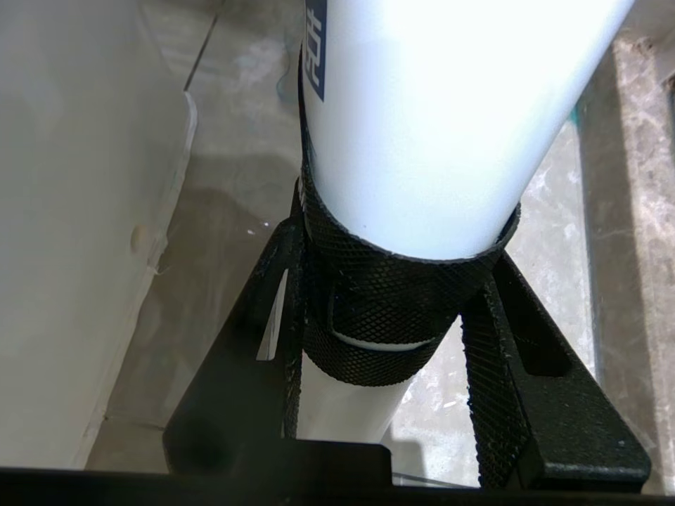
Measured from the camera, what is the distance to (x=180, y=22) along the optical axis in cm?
36.6

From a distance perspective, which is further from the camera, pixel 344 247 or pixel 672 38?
pixel 672 38

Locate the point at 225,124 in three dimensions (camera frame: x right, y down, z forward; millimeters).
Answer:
(-84, -96, 341)

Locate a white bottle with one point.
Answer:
[436,126]

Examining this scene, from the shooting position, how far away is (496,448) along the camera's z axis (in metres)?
0.080

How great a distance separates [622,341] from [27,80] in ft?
1.150

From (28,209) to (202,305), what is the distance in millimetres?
132

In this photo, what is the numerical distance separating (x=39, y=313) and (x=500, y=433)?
178 mm

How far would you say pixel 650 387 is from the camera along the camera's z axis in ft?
0.896

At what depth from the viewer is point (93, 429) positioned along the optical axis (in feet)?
0.794

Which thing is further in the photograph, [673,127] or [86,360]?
[673,127]

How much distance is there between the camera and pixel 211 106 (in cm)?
34.5

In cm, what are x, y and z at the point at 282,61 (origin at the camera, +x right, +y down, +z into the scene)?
(-4.5, -15.7, 37.3)

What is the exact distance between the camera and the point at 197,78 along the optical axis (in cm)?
35.1

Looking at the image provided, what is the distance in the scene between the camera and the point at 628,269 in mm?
311

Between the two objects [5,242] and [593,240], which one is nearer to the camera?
[5,242]

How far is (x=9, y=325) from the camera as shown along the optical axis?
0.534 feet

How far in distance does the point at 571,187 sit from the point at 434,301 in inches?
13.71
